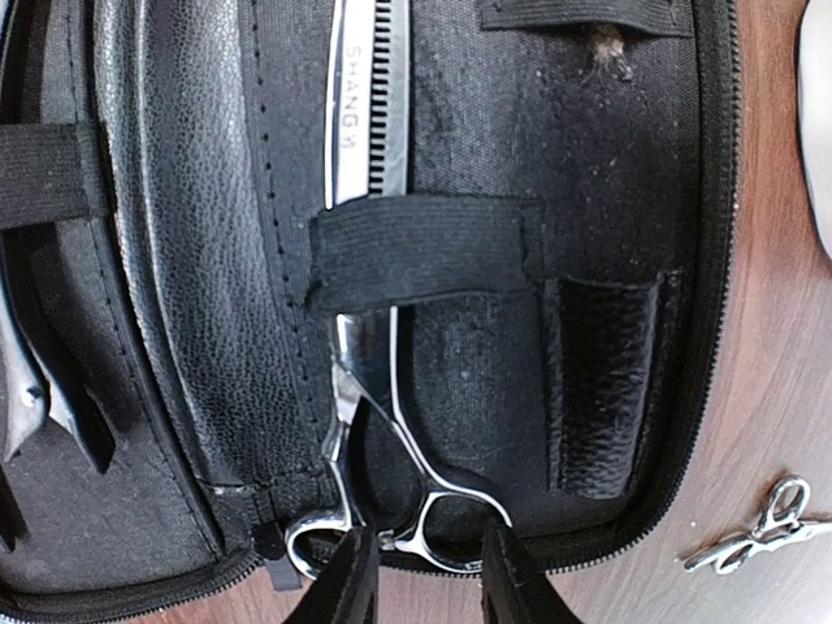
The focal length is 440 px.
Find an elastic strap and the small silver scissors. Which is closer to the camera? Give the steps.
Elastic strap: pixel (423, 250), depth: about 7.7 cm
Small silver scissors: pixel (761, 531), depth: about 13.9 cm
Compare the depths: 7.7 < 13.9
Answer: elastic strap
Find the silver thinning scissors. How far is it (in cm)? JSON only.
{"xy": [371, 156], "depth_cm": 7.3}
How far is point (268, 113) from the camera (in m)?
0.07
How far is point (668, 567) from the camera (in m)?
0.14
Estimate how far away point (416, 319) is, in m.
0.08
